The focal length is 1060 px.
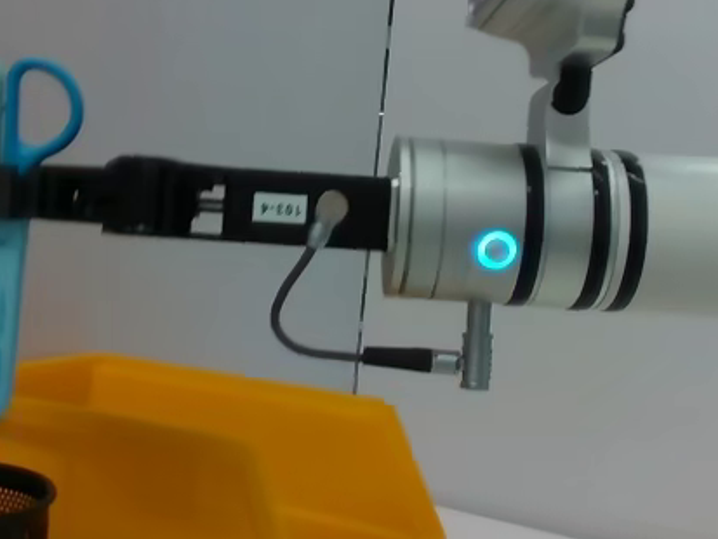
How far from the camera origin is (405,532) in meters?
0.521

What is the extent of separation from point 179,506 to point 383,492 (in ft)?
0.441

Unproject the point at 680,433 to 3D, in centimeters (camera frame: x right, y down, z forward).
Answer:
(22.6, 11.5, 76.0)

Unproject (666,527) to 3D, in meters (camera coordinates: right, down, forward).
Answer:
(0.216, 0.181, 0.763)

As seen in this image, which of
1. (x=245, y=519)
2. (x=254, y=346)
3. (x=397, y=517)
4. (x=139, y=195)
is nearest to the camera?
(x=139, y=195)

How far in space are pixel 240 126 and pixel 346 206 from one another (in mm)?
359

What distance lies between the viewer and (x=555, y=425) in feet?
2.623

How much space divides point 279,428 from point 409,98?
381 mm

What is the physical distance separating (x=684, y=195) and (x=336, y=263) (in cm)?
48.4

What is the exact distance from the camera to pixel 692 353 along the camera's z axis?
2.479 feet

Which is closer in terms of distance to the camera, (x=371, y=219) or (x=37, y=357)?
(x=371, y=219)

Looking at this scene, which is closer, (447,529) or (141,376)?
(141,376)

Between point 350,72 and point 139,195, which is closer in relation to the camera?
point 139,195

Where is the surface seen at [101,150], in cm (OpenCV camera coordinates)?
(-14.5, -6.7, 59.1)

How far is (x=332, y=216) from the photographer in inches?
14.10

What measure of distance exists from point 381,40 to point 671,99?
233 mm

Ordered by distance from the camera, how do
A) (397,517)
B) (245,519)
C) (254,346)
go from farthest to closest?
(254,346) > (397,517) > (245,519)

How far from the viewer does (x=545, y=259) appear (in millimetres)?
361

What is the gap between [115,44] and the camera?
591 mm

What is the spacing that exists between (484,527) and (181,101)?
1.246 feet

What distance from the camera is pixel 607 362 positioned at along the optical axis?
0.782 meters

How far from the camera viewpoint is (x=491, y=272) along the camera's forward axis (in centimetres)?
36.2

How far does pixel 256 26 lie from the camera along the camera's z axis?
0.704 metres
